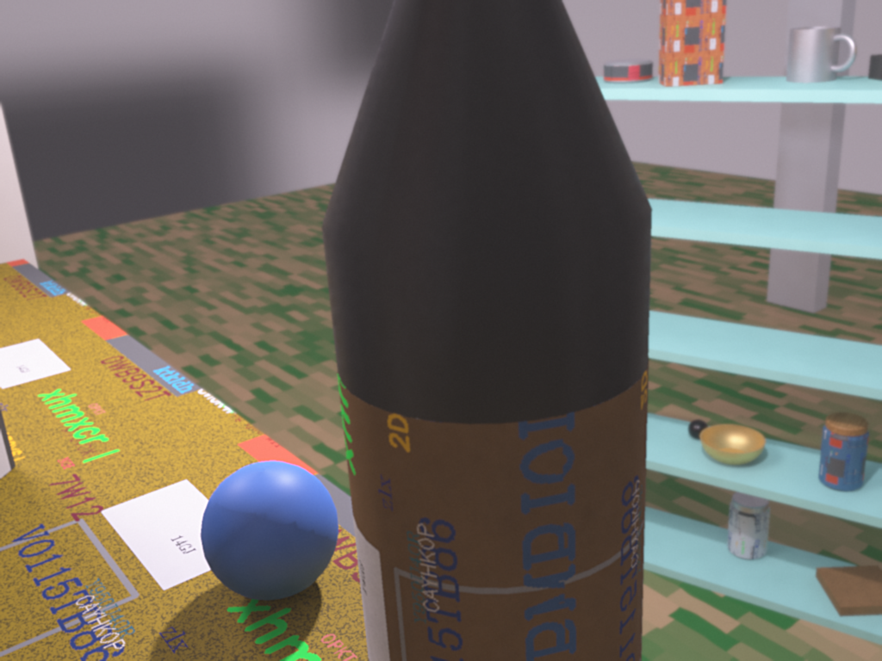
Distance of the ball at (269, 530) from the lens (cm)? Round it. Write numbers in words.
thirty-five centimetres
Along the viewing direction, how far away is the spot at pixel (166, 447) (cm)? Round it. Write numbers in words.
fifty-one centimetres
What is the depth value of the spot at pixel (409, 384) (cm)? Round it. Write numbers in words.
nineteen centimetres
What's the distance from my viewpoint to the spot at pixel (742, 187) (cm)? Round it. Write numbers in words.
four hundred eighty-nine centimetres
